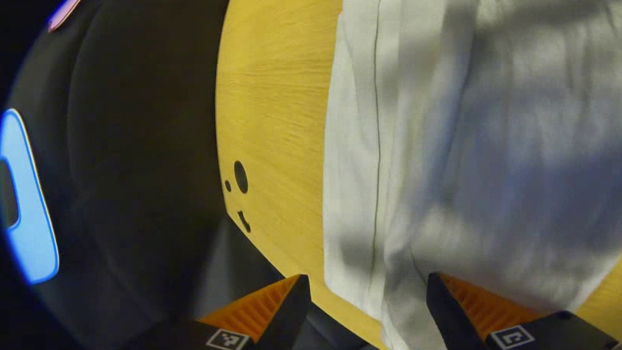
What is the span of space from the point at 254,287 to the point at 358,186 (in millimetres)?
606

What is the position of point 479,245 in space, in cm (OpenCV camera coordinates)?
(8.9, 4.5, 10.5)

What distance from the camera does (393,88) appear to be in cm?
13.0

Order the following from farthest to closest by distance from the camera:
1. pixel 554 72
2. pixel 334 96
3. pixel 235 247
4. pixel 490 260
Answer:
1. pixel 235 247
2. pixel 334 96
3. pixel 490 260
4. pixel 554 72

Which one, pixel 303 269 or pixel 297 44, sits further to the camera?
pixel 303 269

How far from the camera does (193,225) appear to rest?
519 mm

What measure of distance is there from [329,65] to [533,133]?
15.4 centimetres

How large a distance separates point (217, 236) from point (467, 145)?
0.612 meters

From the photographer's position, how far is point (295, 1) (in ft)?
0.639

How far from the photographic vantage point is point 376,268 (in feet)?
0.613

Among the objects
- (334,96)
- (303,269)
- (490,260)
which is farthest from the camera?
(303,269)

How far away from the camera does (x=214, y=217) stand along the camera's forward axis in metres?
0.574

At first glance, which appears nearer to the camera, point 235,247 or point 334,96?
point 334,96

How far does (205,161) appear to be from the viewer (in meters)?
0.513

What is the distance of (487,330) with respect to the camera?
0.058 m

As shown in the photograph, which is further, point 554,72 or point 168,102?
point 168,102

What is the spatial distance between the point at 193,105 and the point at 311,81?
1.137ft

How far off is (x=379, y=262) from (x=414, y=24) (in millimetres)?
193

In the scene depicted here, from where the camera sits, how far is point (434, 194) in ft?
0.400

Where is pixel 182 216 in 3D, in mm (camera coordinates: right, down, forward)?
(-293, 102, 492)

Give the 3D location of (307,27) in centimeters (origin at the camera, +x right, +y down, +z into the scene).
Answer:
(-1.2, -15.2, 18.9)

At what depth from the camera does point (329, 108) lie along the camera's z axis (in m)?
0.183
